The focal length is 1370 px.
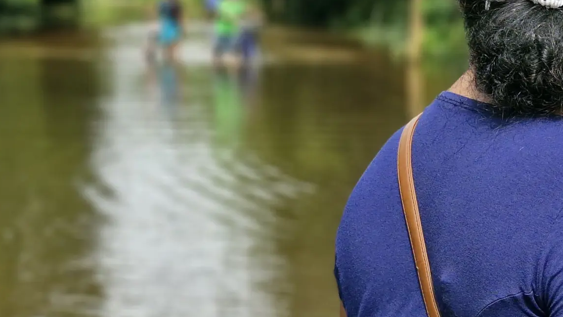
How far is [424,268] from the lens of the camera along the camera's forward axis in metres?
1.79

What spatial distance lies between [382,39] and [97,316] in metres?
27.4

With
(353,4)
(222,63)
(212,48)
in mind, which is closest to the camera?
(222,63)

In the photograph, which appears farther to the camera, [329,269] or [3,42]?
[3,42]

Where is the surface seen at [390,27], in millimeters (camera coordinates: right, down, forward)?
(2927, -3537, 36700)

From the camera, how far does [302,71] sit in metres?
23.2

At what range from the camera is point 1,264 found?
808 cm

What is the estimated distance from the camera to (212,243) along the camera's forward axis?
28.7 feet

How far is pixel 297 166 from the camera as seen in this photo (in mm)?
11796

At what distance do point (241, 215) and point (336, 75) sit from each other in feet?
42.5

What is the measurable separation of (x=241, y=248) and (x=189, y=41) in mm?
26860

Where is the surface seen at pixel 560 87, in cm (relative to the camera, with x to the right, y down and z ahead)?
(37, -9, 177)

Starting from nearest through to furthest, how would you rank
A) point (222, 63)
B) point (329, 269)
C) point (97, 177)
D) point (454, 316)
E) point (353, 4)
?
1. point (454, 316)
2. point (329, 269)
3. point (97, 177)
4. point (222, 63)
5. point (353, 4)

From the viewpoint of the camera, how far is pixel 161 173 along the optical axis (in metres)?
11.4

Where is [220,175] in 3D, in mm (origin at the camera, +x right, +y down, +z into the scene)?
(-498, 142, 11337)

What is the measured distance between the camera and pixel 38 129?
14.3 metres

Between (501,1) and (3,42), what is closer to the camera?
(501,1)

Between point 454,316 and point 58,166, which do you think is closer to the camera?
point 454,316

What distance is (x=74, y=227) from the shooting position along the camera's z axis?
922cm

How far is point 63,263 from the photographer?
8149 mm

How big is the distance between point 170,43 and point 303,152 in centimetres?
1418

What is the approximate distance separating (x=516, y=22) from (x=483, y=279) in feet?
1.14

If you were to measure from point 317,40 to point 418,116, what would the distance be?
33.0 m
